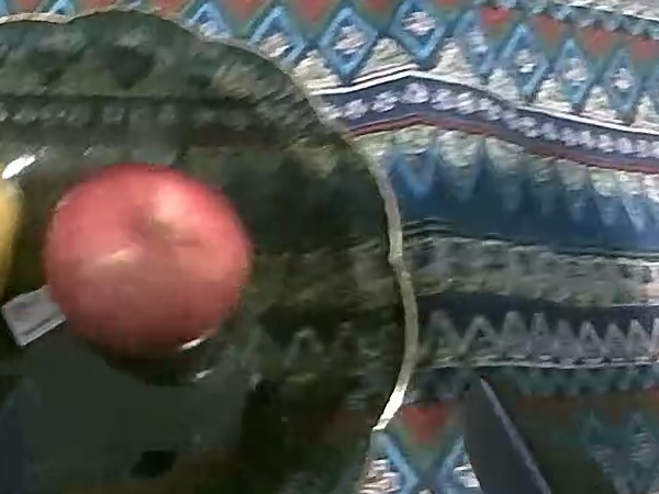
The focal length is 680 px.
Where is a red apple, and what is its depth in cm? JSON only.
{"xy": [145, 249], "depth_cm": 22.4}
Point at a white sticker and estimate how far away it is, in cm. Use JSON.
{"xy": [30, 314], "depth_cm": 26.9}
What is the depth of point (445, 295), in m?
0.263
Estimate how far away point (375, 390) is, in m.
0.228
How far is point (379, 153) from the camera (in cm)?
29.6
